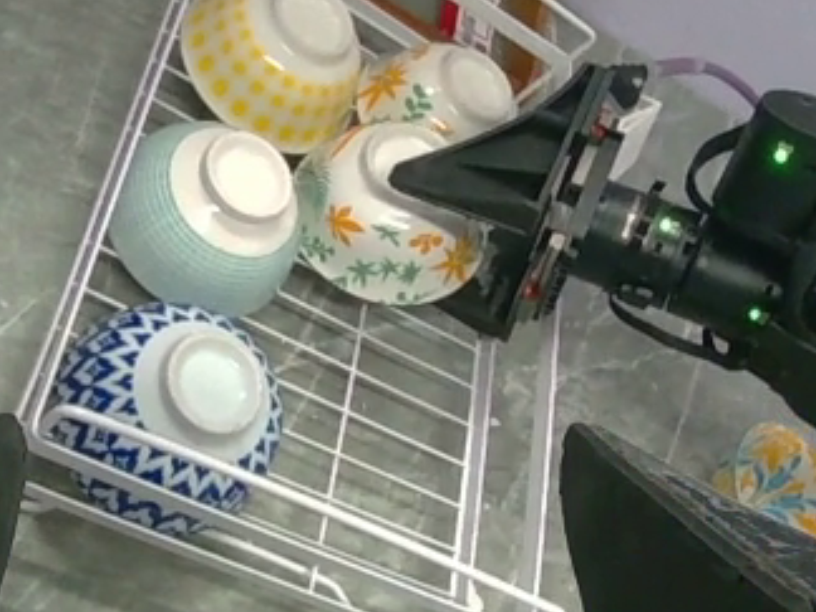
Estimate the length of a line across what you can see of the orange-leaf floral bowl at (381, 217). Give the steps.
Actual size ≈ 10.6 cm
Edges: (385, 121), (397, 305)
Size in pixels = √((397 − 385)² + (305 − 121)²) = 184 px
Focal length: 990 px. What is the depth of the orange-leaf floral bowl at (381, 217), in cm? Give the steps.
Depth = focal length × actual size / size in pixels = 990 × 10.6 / 184 = 57.0 cm
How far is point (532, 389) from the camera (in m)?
0.695
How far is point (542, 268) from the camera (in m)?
0.518
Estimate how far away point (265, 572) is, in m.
0.535
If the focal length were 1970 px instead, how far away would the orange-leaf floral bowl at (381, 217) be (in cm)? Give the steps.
Depth = focal length × actual size / size in pixels = 1970 × 10.6 / 184 = 113.5 cm
